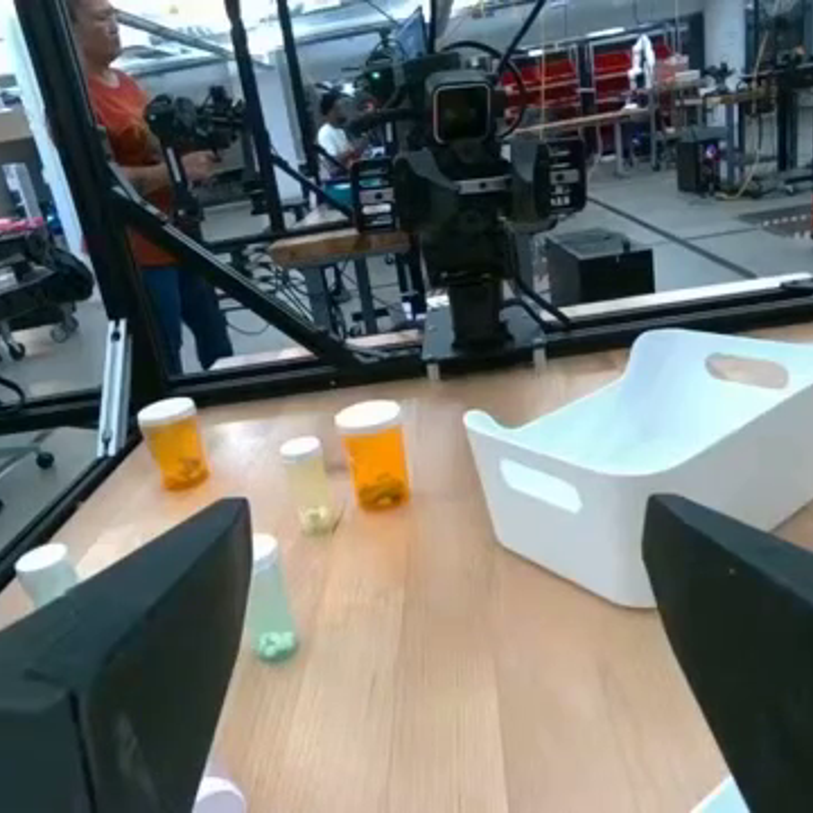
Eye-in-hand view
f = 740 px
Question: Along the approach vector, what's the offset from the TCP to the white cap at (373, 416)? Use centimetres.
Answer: 37.5

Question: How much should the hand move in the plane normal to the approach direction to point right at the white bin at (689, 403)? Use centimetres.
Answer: 18.9 to the right; 11.6 down

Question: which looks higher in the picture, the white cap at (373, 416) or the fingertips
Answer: the white cap at (373, 416)

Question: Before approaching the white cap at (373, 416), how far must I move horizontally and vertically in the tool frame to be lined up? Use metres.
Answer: 0.026 to the left; 0.127 down

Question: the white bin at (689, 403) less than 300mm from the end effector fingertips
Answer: no

